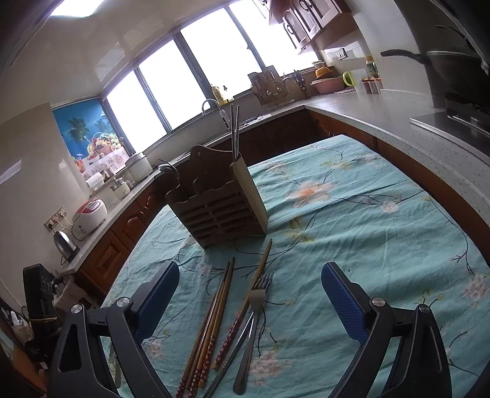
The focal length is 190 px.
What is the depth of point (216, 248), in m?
0.338
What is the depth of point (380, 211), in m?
0.229
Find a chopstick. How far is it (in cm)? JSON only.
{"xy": [233, 329], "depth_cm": 19.0}
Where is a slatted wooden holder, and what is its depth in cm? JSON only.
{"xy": [227, 209], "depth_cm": 29.6}
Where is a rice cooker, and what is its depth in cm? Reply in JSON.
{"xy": [91, 214], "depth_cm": 96.4}
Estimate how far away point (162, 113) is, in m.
1.767
